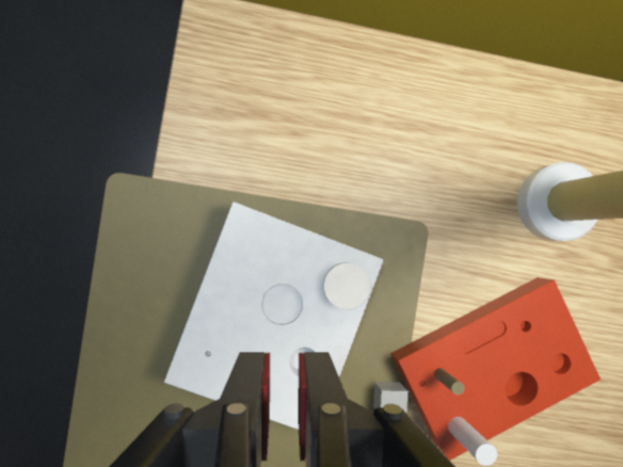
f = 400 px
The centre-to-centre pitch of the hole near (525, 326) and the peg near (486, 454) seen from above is 13 cm.
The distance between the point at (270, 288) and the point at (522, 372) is 32 cm.
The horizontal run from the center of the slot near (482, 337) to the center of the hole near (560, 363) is 10 cm.
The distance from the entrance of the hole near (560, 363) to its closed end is 1 cm.
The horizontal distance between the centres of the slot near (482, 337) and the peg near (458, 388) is 6 cm.
